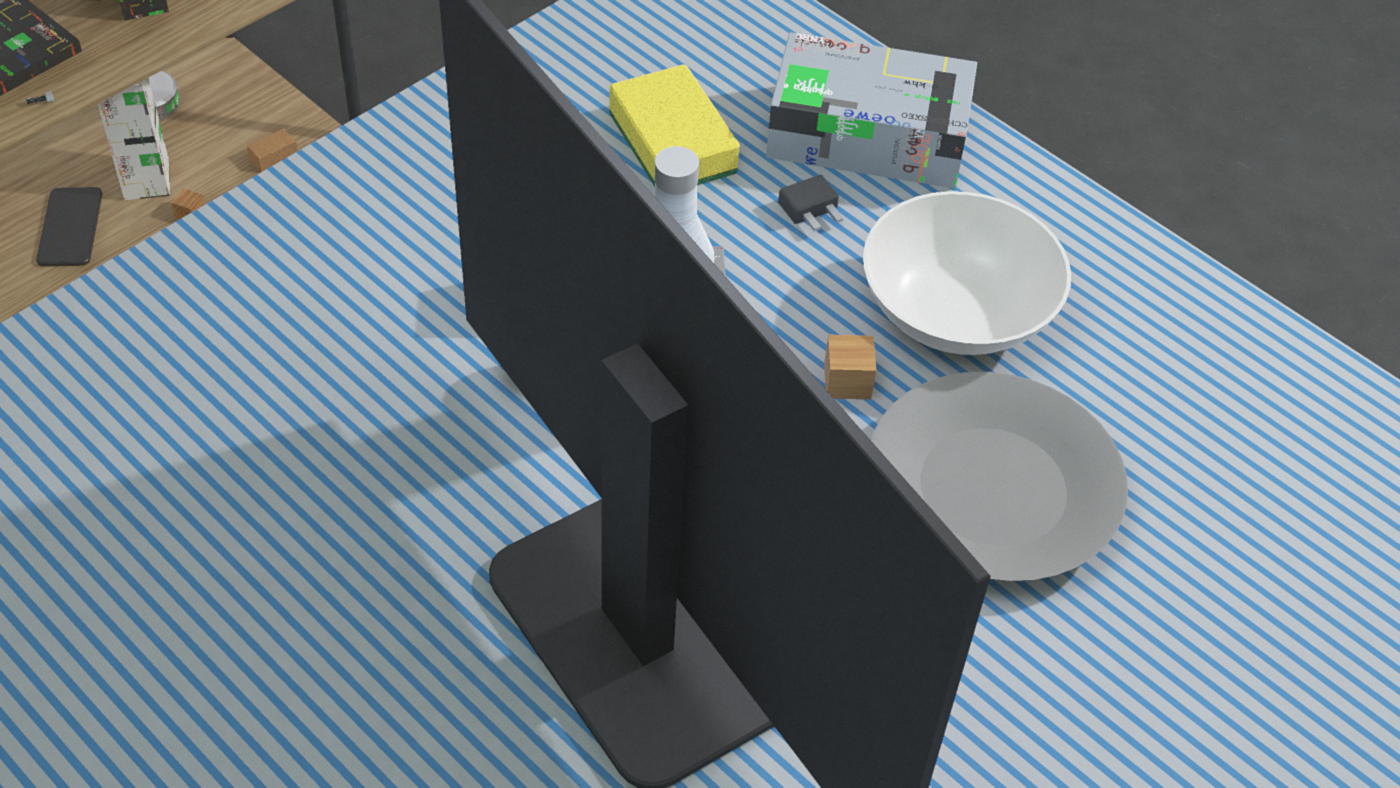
The distance between the lens and the plug located at (810, 201) is 1.55 m.
Depth comparison of the cube located at (850, 366) and the monitor located at (689, 471): the farther is the cube.
The spot at pixel (1127, 391) appears at a camera distance of 1.46 m.
